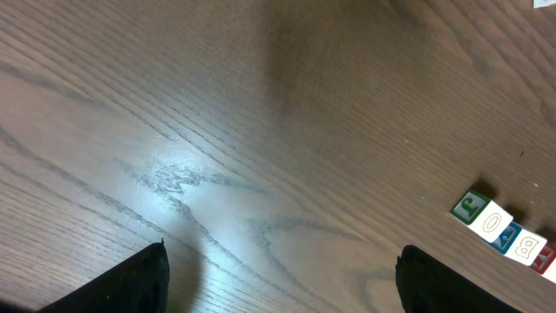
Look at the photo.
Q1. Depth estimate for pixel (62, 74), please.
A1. 23.0 cm

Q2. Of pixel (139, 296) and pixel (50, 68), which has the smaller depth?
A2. pixel (139, 296)

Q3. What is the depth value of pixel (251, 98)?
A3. 24.5 cm

